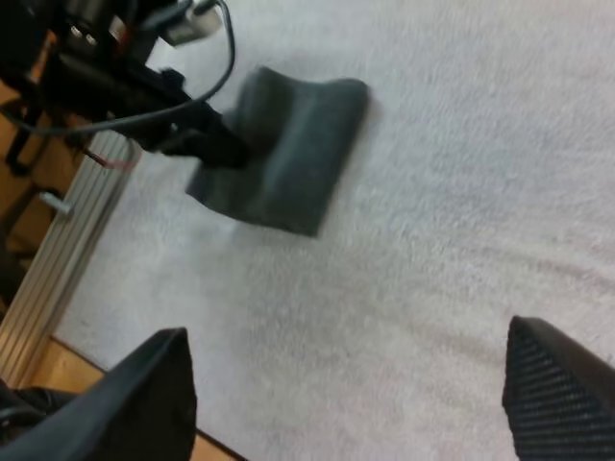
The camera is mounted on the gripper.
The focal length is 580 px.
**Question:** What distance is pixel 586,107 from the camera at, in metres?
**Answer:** 0.429 metres.

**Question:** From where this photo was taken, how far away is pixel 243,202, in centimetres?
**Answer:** 56.7 centimetres.

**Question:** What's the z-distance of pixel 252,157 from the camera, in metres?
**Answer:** 0.572 metres.

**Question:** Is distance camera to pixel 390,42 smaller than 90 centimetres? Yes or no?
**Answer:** Yes.

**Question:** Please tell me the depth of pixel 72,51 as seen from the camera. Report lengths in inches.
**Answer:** 16.5 inches.

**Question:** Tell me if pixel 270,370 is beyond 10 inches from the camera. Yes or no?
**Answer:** Yes.

